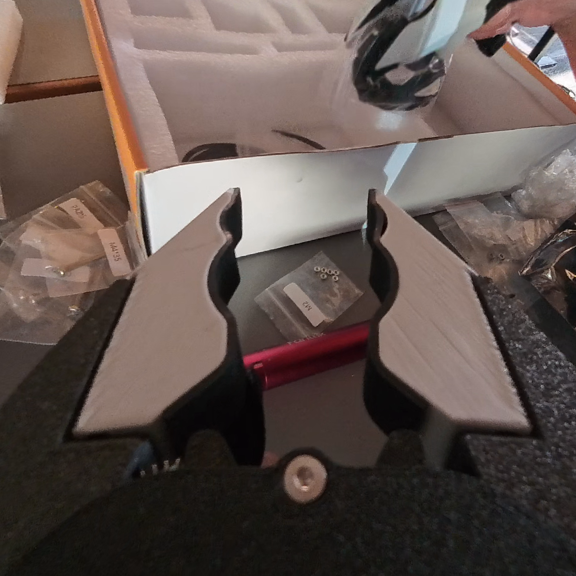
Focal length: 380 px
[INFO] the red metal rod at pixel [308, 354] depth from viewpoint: 0.209 m.
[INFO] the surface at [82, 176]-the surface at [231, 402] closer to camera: The surface at [231, 402].
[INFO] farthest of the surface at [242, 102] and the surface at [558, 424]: The surface at [242, 102].
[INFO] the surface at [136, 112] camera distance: 0.193 m.
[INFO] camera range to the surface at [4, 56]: 0.269 m.
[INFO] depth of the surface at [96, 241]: 0.225 m.
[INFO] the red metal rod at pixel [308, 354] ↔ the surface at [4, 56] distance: 0.304 m.
